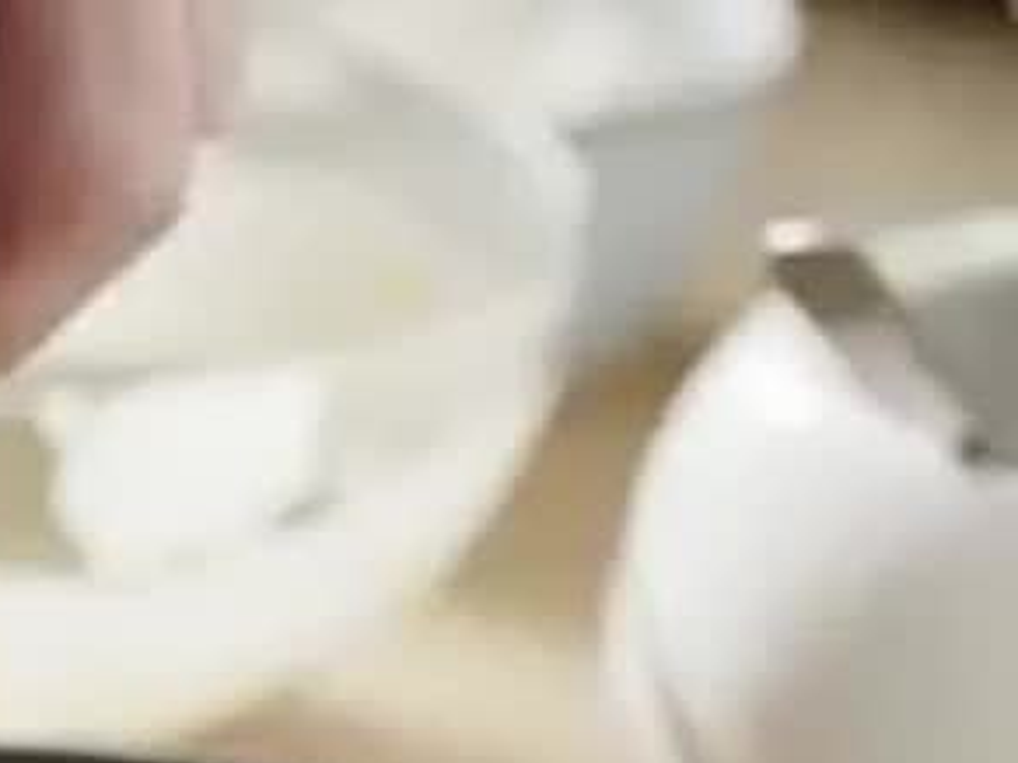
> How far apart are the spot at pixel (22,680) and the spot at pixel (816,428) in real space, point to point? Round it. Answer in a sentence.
The straight-line distance between the spot at pixel (22,680) and the spot at pixel (816,428) is 12 cm.
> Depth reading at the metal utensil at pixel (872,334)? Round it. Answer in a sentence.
Measured from the camera, the metal utensil at pixel (872,334) is 115 cm away.
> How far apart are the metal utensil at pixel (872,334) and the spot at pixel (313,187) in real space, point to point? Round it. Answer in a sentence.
In the real scene, the metal utensil at pixel (872,334) and the spot at pixel (313,187) are separated by 16 cm, point to point.
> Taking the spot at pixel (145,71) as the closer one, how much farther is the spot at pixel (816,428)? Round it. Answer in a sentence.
The spot at pixel (816,428) sits deeper in the scene than the spot at pixel (145,71), by 16 cm.
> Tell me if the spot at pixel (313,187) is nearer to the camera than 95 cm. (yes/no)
no
